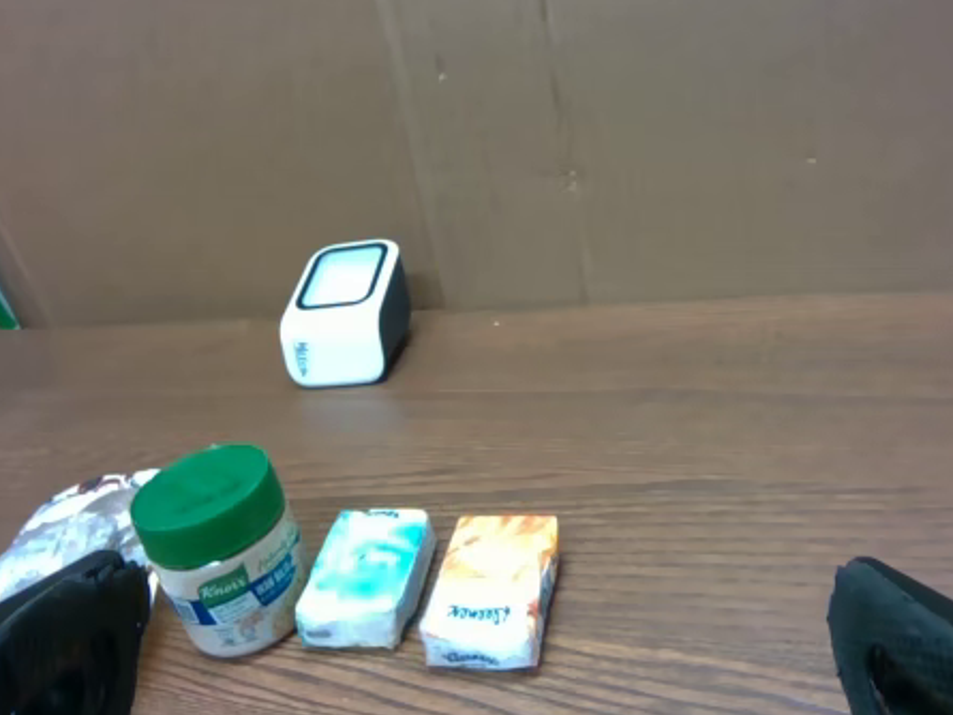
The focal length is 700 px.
Confirm or deny: the white-and-teal tissue pack at [358, 604] is wider than 0.1 m. Answer: no
I'd like the distance from the camera to the jar at [210, 510]. [metres] Round it. Answer: about 0.31 m
What is the length of the jar at [210, 510] at its widest or tallest, whichever is longer? [metres] Round it. Answer: about 0.10 m
